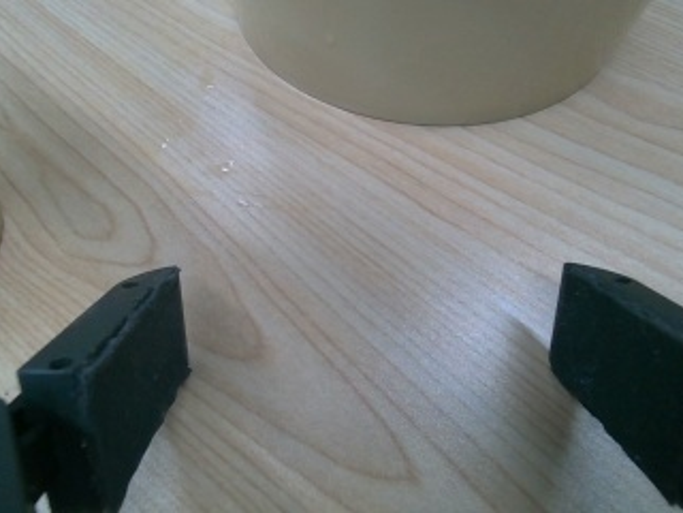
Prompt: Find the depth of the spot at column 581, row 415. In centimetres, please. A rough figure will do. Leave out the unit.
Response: 10

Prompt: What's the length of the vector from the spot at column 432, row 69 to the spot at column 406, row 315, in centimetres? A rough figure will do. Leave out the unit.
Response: 6

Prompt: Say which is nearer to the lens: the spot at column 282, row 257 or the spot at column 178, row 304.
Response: spot at column 178, row 304

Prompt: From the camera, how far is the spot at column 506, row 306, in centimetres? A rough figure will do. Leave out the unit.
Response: 11

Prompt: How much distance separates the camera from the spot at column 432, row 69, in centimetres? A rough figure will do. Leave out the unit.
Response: 12

